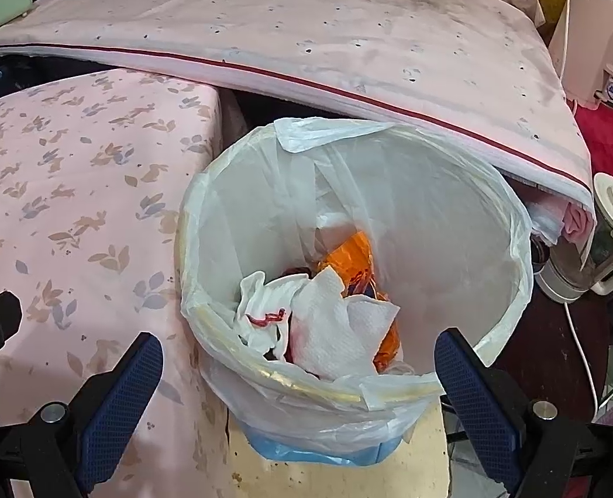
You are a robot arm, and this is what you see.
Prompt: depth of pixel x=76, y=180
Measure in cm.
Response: 27.6 centimetres.

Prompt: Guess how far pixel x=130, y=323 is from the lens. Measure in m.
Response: 0.202 metres.

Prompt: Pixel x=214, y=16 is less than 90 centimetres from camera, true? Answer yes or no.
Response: Yes.

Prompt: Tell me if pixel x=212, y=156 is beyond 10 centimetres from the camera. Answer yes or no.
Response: Yes.

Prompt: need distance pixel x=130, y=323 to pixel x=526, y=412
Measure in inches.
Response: 8.2 inches.

